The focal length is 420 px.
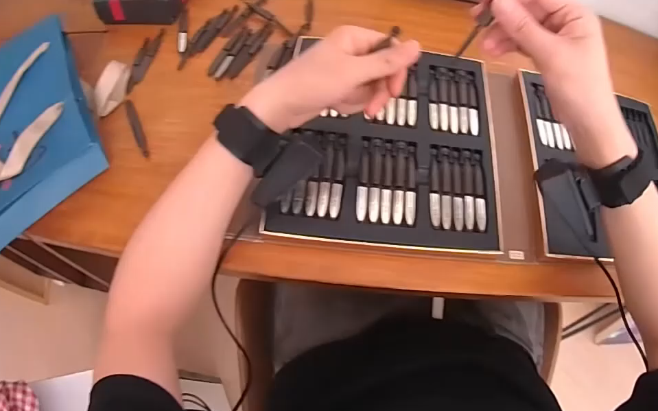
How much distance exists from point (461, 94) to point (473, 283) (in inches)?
8.40

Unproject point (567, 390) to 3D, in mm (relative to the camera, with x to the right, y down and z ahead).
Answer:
(577, 473, 856)

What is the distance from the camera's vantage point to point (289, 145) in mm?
343

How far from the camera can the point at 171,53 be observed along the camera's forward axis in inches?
18.98

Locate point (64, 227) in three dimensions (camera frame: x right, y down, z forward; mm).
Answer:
(-284, 25, 386)

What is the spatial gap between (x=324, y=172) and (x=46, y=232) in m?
0.32

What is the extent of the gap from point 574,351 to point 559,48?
1.04 meters

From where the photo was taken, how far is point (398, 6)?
0.54 metres

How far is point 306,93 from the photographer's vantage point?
0.32m

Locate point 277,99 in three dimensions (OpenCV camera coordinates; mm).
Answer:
(-41, -81, 319)

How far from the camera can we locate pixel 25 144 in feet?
1.15

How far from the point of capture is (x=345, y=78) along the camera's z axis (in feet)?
1.03

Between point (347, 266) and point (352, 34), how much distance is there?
0.655 ft

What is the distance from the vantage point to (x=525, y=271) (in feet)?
1.26

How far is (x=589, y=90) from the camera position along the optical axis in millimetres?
252

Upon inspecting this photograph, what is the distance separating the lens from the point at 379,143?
0.42 m
